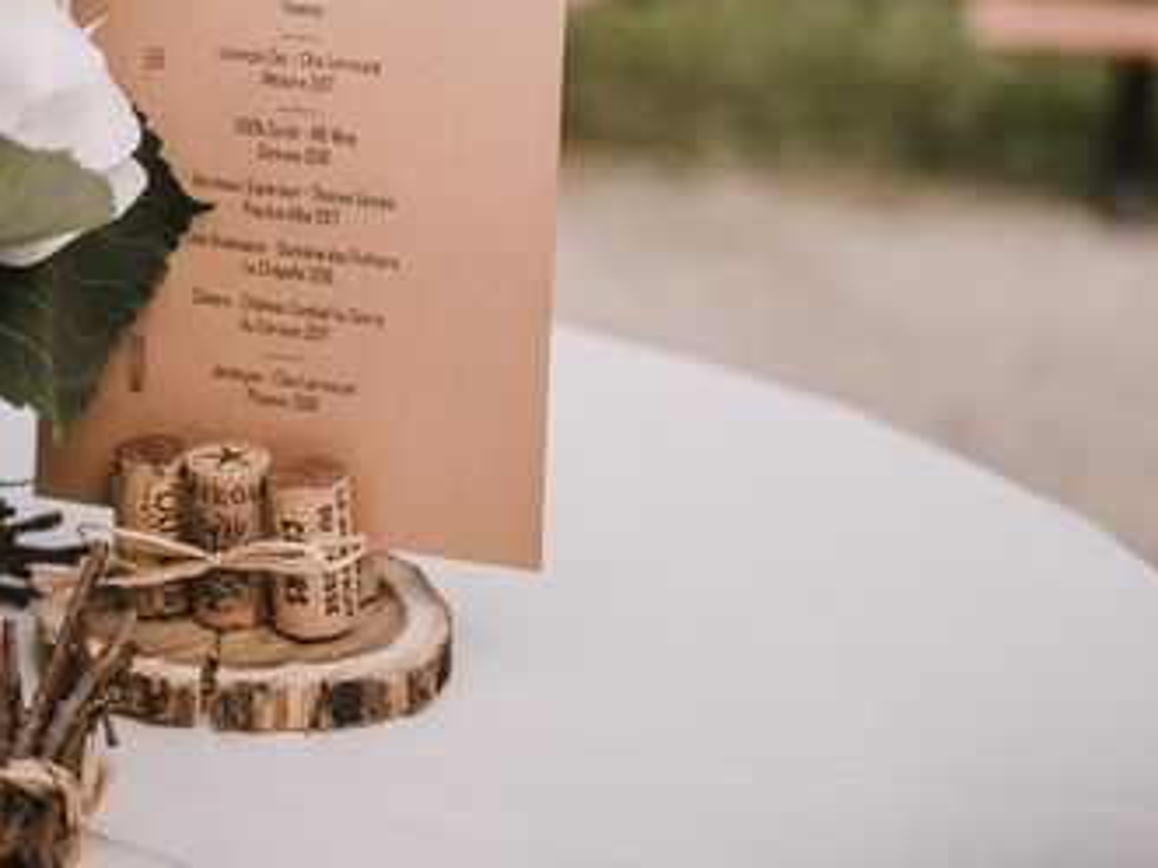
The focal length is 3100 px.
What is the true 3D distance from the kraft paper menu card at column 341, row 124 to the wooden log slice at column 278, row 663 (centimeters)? 14.1 centimeters
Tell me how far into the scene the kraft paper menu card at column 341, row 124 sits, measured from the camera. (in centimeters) 81.5 centimeters
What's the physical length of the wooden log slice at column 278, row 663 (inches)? 4.1 inches
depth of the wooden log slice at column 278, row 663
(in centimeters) 80.7 centimeters
